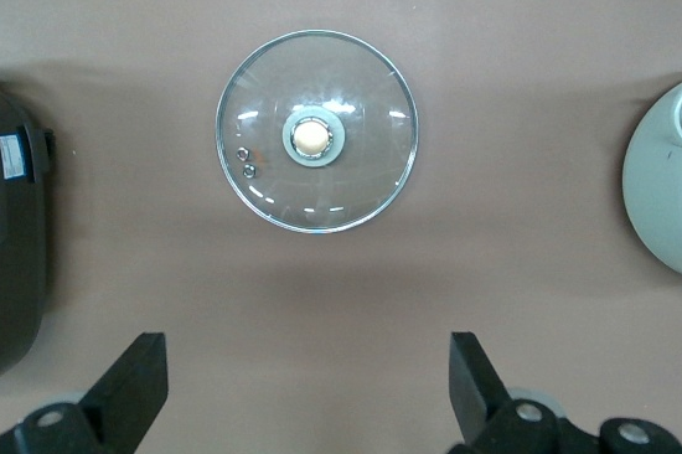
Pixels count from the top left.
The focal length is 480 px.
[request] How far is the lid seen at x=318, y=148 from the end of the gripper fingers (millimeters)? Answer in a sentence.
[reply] The lid seen at x=318, y=148 is located 362 millimeters from the end effector's fingertips.
